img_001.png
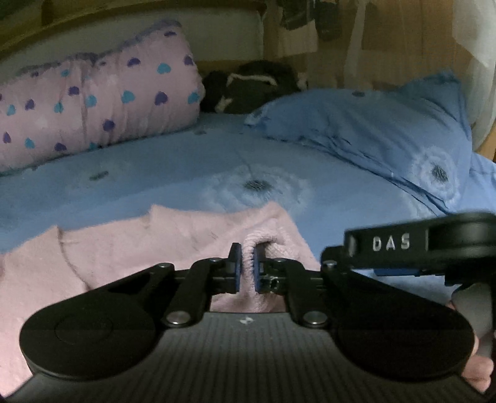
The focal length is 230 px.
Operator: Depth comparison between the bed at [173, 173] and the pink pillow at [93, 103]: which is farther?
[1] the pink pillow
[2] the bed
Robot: [1]
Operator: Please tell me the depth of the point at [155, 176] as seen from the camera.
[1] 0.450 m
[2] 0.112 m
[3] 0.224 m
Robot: [1]
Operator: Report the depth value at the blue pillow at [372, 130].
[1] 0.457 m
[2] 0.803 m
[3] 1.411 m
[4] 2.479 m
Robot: [1]
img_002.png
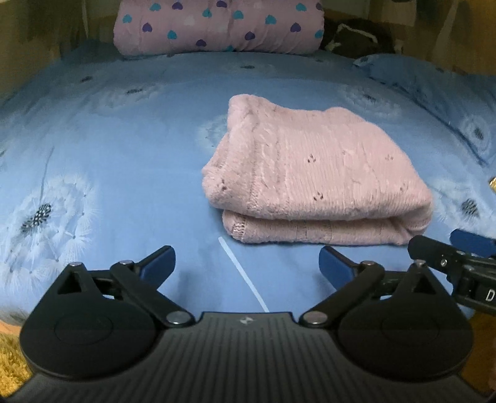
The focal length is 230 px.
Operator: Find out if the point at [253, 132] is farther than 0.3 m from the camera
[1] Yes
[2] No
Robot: [2]
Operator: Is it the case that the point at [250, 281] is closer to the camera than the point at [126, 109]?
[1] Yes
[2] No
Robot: [1]
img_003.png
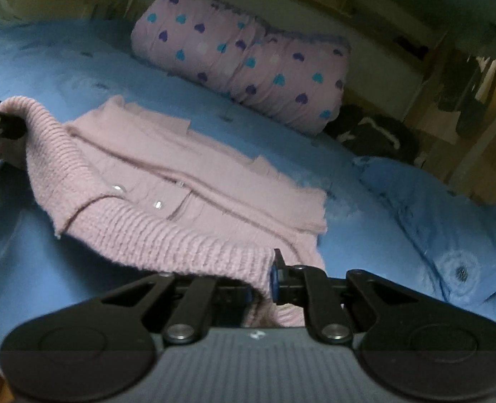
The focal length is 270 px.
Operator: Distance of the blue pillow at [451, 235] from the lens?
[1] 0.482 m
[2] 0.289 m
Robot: [1]
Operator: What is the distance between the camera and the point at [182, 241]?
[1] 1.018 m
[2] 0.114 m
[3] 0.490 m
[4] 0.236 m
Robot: [2]
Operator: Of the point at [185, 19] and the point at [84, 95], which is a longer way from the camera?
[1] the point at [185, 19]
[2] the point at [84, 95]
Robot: [1]
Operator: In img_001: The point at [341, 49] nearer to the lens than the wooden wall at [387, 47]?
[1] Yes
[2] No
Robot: [2]
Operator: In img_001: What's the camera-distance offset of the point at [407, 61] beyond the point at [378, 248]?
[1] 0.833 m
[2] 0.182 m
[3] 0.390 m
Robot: [3]
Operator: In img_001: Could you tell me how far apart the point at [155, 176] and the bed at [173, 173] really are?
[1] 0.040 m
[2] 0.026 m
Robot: [1]
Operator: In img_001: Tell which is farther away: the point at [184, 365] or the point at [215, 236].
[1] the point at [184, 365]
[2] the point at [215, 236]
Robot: [2]
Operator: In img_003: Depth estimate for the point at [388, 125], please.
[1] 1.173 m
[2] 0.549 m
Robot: [1]
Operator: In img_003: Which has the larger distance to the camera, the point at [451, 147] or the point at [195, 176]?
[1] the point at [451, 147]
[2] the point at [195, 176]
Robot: [1]
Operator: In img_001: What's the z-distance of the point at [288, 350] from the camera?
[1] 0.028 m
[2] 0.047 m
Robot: [2]
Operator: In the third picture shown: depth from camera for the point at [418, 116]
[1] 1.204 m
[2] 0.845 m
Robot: [1]
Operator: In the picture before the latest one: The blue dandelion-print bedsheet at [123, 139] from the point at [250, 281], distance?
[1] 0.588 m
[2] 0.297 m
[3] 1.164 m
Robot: [2]
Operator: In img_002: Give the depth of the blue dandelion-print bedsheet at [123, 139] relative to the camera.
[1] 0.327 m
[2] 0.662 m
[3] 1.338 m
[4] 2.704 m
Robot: [1]
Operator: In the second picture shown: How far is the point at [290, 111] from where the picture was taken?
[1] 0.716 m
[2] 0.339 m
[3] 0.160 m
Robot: [2]
